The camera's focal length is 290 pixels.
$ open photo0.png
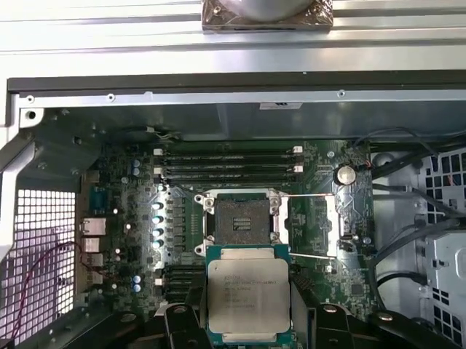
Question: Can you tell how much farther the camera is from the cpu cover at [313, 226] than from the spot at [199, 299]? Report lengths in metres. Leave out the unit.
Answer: 0.186

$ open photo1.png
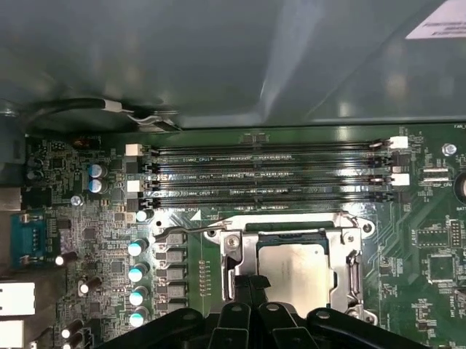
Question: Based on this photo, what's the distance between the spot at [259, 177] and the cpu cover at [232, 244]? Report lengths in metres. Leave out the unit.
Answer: 0.043

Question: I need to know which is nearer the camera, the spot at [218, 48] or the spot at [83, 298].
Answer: spot at [218, 48]

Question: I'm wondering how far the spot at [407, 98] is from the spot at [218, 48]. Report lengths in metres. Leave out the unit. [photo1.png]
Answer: 0.096

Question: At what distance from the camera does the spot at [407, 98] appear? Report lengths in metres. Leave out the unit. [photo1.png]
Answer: 0.130

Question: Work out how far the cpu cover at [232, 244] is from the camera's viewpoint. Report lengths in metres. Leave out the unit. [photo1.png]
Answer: 0.170

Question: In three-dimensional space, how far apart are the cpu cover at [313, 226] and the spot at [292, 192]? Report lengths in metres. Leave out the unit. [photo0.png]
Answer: 0.043

